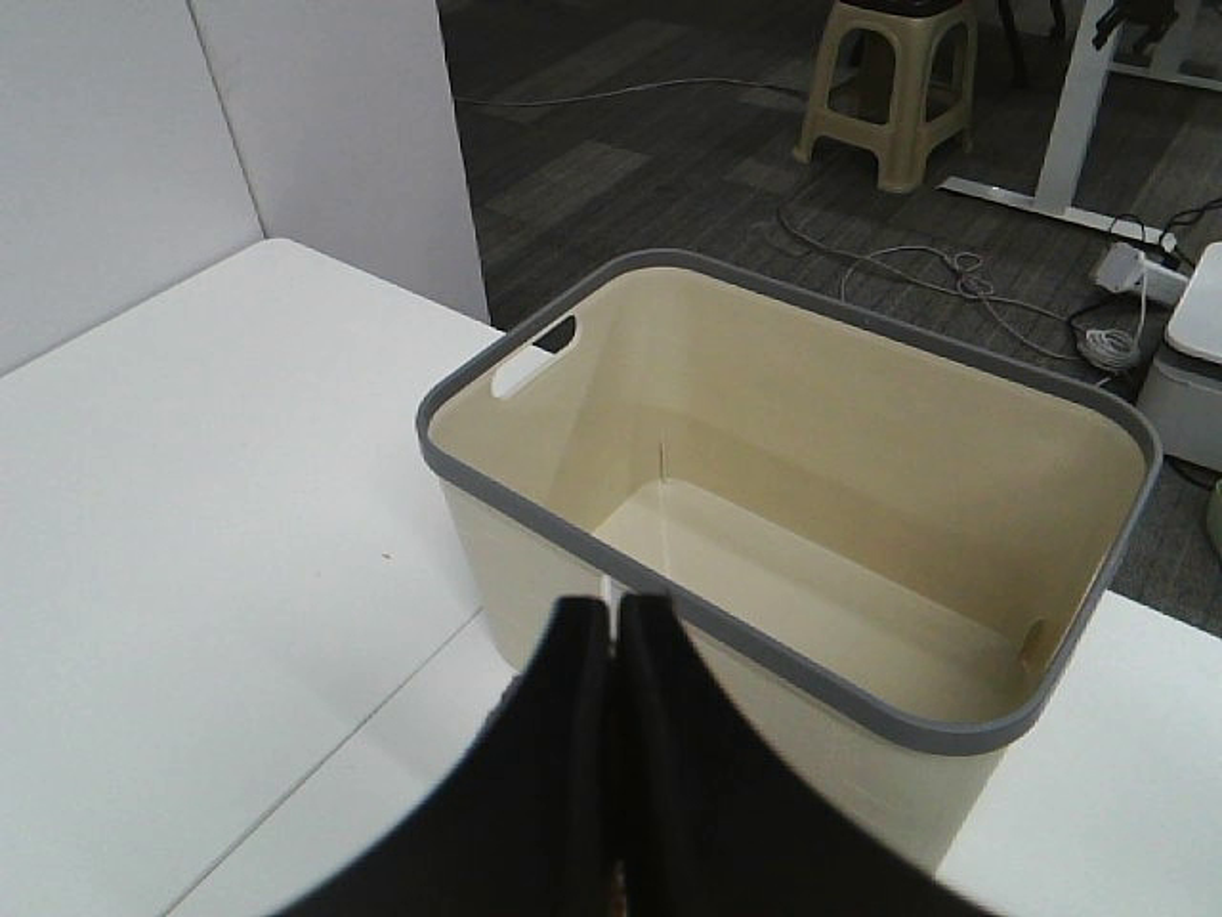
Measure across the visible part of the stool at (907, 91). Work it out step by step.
Physical size ≈ 47.9 cm
Edge pixels: (813, 69), (971, 106)
Size in the image = √((971 - 813)² + (106 - 69)²) = 162 px
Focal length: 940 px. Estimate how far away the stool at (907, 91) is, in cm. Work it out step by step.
Depth = focal length × physical size / size in the image = 940 × 47.9 / 162 = 277.9 cm
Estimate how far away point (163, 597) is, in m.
0.735
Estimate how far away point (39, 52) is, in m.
0.891
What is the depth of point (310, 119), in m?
1.183
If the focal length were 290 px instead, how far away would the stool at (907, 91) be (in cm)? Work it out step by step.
Depth = focal length × physical size / size in the image = 290 × 47.9 / 162 = 85.7 cm
